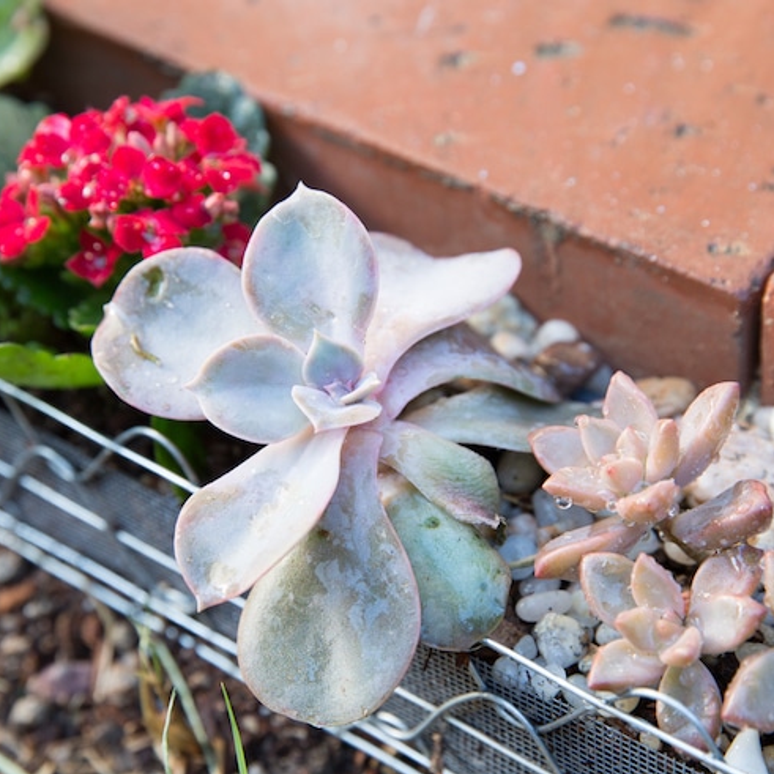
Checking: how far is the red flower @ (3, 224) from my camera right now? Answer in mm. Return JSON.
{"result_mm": 422}
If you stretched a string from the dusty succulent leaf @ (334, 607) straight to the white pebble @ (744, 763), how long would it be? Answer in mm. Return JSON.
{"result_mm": 86}
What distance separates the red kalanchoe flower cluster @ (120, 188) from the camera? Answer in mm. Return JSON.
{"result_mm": 411}
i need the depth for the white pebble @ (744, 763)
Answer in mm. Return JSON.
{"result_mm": 358}
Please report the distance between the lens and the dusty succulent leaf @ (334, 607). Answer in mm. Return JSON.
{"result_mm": 372}
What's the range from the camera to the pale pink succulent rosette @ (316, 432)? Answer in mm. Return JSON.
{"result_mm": 377}
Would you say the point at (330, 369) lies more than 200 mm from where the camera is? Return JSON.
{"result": true}
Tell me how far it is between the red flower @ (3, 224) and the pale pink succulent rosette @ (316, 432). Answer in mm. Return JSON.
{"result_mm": 98}
